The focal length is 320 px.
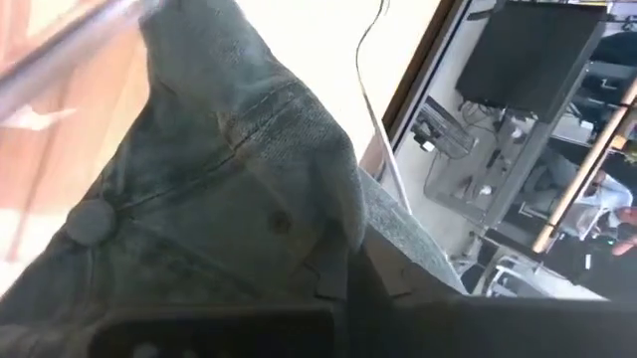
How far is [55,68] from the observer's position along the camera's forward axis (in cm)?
12.3

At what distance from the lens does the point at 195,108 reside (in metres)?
0.112

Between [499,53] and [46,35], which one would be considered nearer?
[46,35]

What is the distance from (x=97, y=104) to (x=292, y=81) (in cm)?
9.0

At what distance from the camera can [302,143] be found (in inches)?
4.15

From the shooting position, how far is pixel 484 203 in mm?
2058

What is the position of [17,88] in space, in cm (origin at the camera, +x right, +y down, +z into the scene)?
(-11.0, -3.4, 11.8)

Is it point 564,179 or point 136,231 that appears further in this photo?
point 564,179

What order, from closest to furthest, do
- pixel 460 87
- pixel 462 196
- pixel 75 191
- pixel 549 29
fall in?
pixel 75 191 < pixel 549 29 < pixel 460 87 < pixel 462 196

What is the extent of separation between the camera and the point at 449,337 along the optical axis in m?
0.041

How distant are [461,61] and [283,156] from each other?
6.455 feet

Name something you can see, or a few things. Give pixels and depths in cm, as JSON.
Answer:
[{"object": "dark hat", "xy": [229, 189], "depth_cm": 11.4}]

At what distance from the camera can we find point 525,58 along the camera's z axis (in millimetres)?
1632

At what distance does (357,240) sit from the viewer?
88 millimetres

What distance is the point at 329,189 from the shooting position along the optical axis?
10.4 centimetres

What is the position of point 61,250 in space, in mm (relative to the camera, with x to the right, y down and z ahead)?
(-83, 22, 104)

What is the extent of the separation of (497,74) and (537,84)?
0.203 metres

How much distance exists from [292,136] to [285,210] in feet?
0.085
